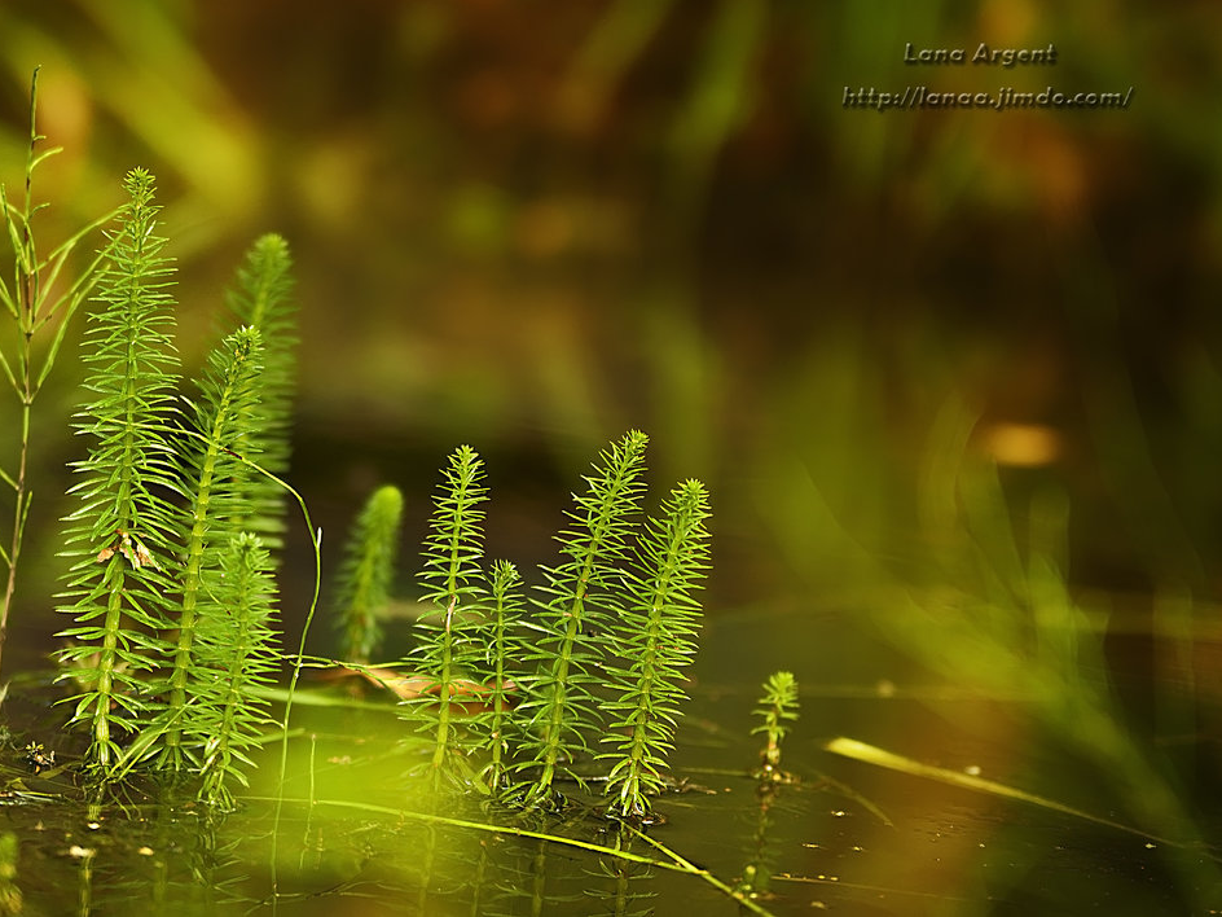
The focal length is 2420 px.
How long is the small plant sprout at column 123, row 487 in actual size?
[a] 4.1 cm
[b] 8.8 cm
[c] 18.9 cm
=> [c]
